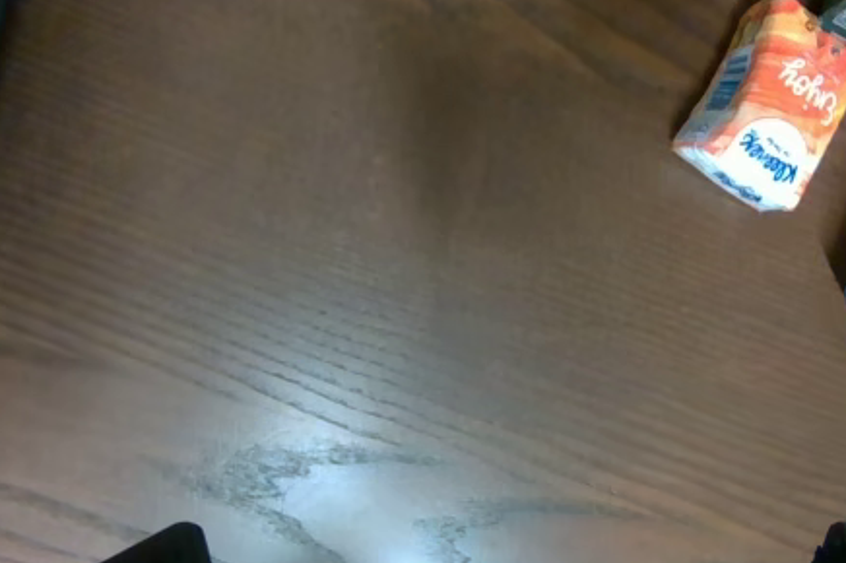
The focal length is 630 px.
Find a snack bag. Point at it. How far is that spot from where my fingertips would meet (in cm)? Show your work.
Where the fingertips would meet: at (499, 560), depth ~ 9.5 cm
Snack bag: at (755, 134), depth ~ 24.6 cm
Forward = object depth - fingertip depth = 24.6 - 9.5 = 15.1 cm
Right of the fingertips ~ 9.9 cm
Down from the fingertips ~ -11.3 cm
Straight-line distance = sqrt(forward**2 + right**2 + down**2) = sqrt(15.1**2 + 9.9**2 + (-11.3)**2) = 21.3 cm
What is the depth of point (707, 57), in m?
0.274
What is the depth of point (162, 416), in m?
0.263
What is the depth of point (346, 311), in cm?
26.8
